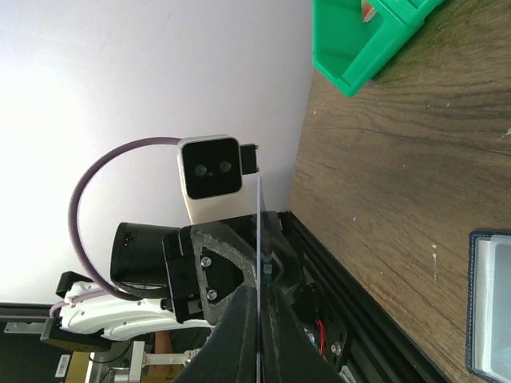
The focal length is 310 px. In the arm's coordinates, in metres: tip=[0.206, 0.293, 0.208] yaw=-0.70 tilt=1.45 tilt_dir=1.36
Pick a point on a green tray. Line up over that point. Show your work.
Green tray: at (352, 48)
Where the gripper would land: right of the image
Error right in the image ≈ -0.093 m
Error up in the image ≈ 0.379 m
Image right, in the arm's axes = (cos(yaw), sin(yaw)) = (cos(-0.70), sin(-0.70)) = (0.765, -0.644)
Image up, in the arm's axes = (-sin(yaw), cos(yaw)) = (0.644, 0.765)
Move = error right × image right + error up × image up = -0.093 × (0.765, -0.644) + 0.379 × (0.644, 0.765) = (0.173, 0.350) m
Target = tip + move = (0.206, 0.293) + (0.173, 0.350) = (0.379, 0.643) m
Distance to move = √(0.173² + 0.350²) = 0.390 m
Lined up already (within 0.02 m)? 0.390 ≥ 0.02, so no
